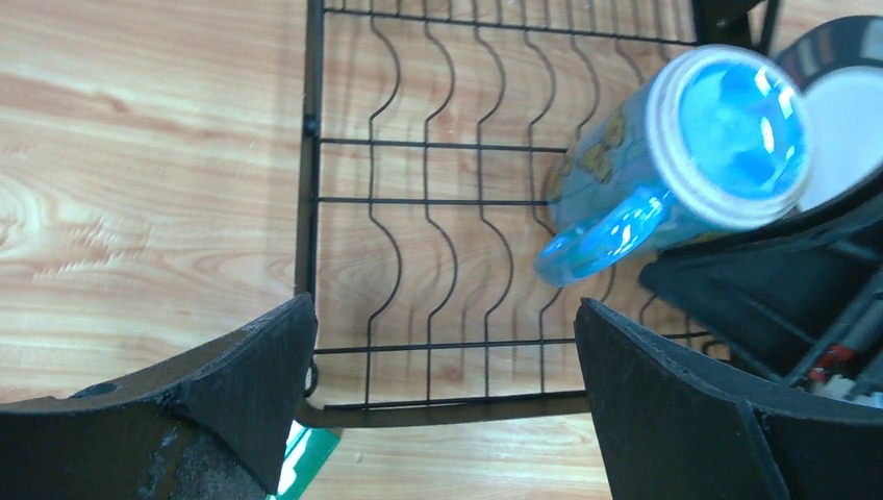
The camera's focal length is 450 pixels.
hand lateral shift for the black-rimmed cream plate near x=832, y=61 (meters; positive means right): +0.28
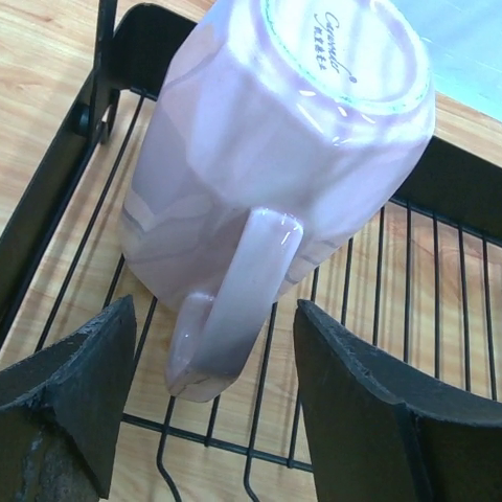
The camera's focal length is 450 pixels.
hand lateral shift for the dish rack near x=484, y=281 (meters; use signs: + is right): +0.17
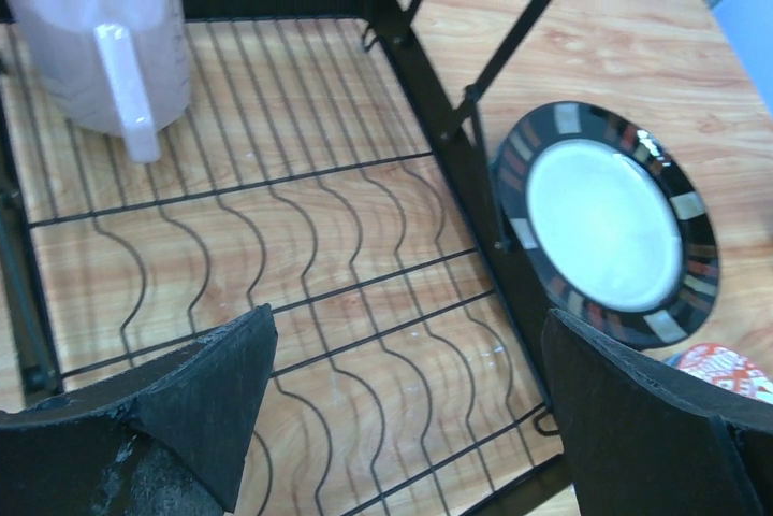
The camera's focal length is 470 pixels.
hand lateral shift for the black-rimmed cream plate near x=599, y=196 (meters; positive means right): +0.17
